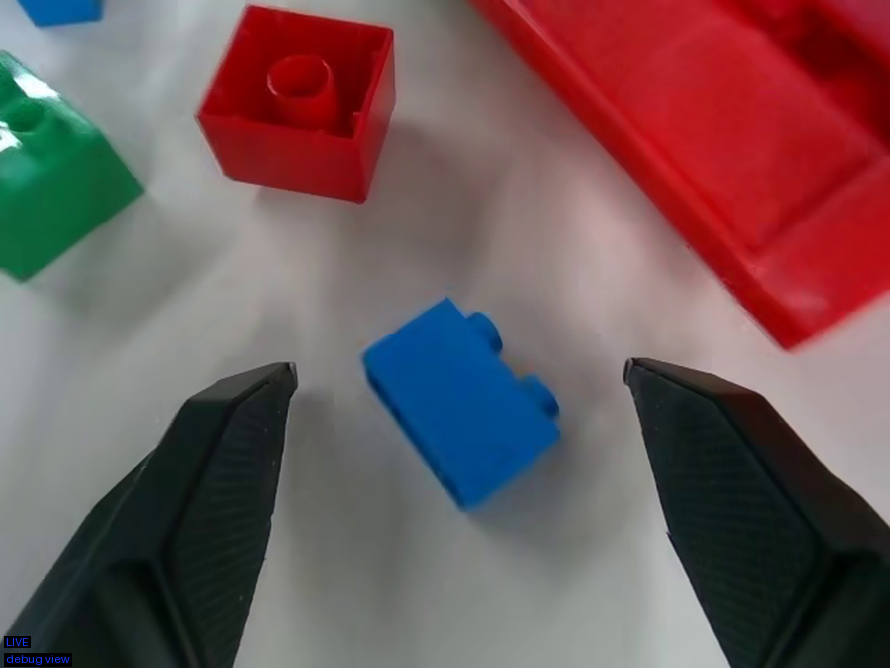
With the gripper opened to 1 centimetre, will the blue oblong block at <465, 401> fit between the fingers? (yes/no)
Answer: no
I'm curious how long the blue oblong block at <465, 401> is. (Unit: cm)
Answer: approx. 3.2 centimetres
